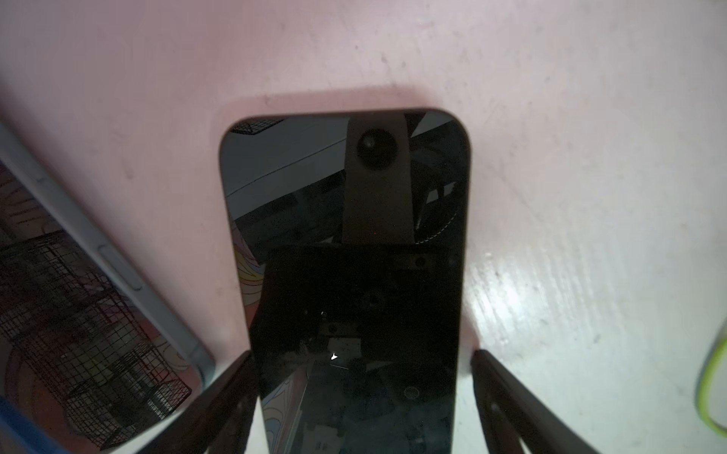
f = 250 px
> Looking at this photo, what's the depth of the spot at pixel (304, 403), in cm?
Around 9.0 cm.
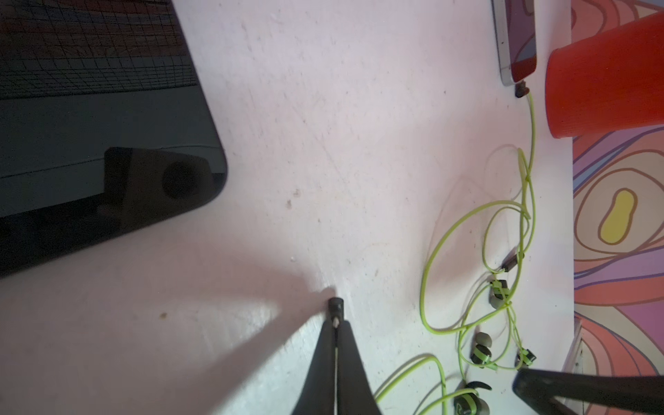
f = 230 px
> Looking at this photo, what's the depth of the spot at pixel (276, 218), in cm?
Around 9.4 cm.
